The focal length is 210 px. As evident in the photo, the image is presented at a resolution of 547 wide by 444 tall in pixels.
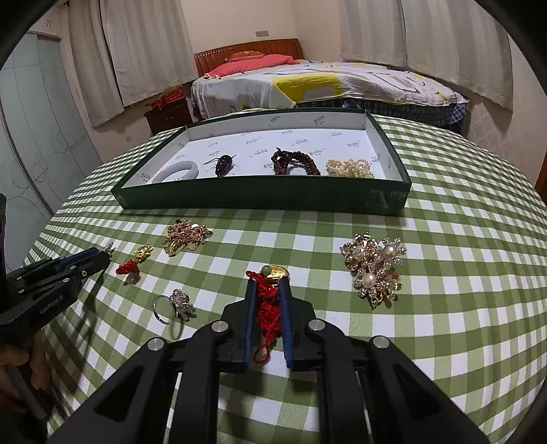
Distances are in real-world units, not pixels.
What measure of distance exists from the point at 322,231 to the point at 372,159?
133 millimetres

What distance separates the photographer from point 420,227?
140 mm

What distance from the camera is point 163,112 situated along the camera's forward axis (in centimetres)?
165.5

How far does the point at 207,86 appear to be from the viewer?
1194 mm

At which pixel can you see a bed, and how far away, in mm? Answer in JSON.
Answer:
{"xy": [325, 82], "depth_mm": 467}

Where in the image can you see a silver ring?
[171,306]

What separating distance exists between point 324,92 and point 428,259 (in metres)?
0.57

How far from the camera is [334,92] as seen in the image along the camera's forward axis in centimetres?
48.8

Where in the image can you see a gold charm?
[279, 272]

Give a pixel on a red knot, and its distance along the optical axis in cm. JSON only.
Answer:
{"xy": [135, 261], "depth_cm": 16.4}

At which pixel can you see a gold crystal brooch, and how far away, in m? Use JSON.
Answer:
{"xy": [186, 236], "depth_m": 0.173}

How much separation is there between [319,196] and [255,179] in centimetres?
5.1

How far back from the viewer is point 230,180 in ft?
0.54

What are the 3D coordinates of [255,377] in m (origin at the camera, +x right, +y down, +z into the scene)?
(-0.006, 0.077, 0.094)

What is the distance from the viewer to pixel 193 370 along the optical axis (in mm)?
52

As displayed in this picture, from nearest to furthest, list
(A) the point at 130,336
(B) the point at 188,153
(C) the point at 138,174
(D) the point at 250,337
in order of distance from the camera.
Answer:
(D) the point at 250,337
(A) the point at 130,336
(C) the point at 138,174
(B) the point at 188,153

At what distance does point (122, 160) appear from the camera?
435 millimetres

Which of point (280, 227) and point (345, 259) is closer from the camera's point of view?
point (345, 259)

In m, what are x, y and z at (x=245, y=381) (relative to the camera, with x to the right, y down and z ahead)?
(-0.011, 0.080, 0.093)

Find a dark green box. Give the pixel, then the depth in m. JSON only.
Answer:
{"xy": [260, 196], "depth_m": 0.173}

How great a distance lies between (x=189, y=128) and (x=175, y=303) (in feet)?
1.14

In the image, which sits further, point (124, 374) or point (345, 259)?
point (345, 259)

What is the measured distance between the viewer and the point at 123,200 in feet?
0.73
